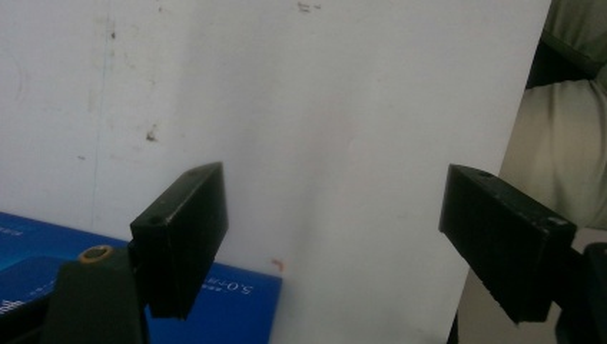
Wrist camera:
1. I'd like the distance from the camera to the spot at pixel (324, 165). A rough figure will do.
9 inches
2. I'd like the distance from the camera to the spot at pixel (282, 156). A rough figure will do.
9 inches
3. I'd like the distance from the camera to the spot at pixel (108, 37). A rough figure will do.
9 inches
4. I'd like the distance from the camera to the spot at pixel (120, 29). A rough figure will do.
9 inches
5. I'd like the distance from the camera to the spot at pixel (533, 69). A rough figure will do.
17 inches
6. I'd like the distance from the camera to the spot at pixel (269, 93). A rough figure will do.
9 inches
